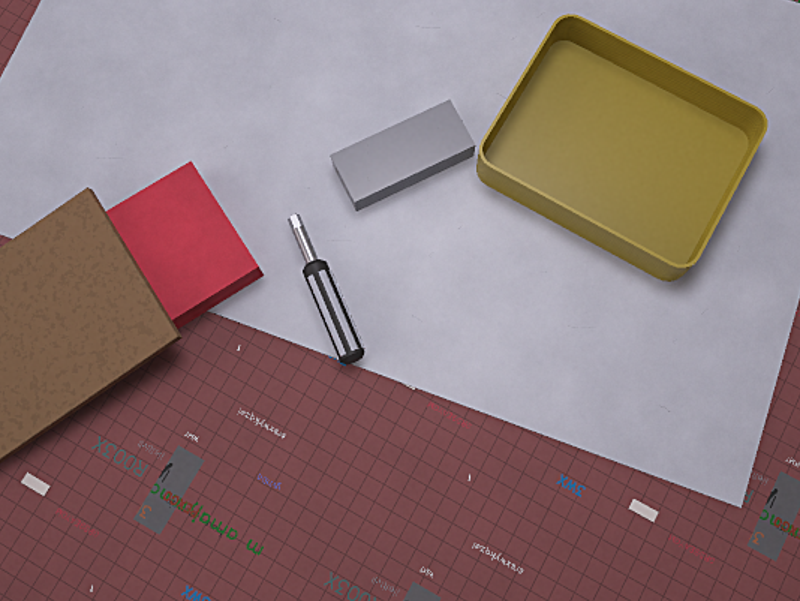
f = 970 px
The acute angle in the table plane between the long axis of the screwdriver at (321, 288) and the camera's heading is 18 deg.
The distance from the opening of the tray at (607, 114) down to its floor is 3 centimeters.
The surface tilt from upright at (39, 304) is 81 deg.
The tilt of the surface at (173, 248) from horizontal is 0 deg.
